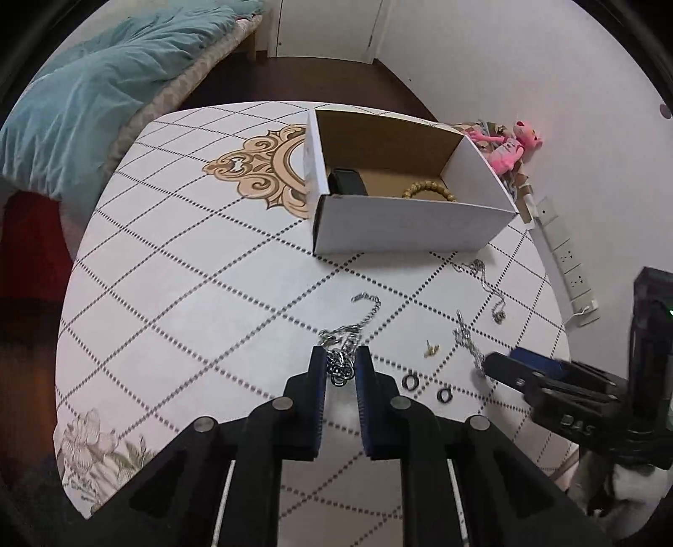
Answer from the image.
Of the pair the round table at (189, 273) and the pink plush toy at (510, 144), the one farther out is the pink plush toy.
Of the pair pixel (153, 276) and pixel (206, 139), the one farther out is pixel (206, 139).
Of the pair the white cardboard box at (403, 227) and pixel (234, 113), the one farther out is pixel (234, 113).
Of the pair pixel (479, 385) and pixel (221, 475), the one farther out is pixel (479, 385).
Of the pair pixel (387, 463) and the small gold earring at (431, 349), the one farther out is the small gold earring at (431, 349).
